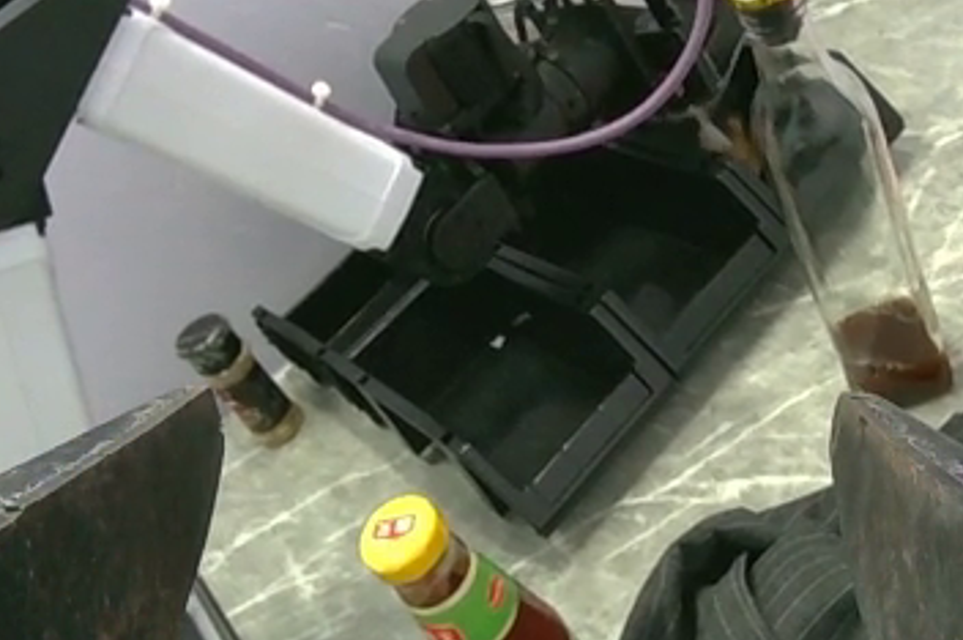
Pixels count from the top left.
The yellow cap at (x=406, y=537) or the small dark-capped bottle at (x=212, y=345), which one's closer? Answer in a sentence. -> When the small dark-capped bottle at (x=212, y=345) and the yellow cap at (x=406, y=537) are compared by distance to the camera, the closer is the yellow cap.
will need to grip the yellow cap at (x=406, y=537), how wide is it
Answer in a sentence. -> Side to side, the width of the yellow cap at (x=406, y=537) is about 3.2 centimetres.
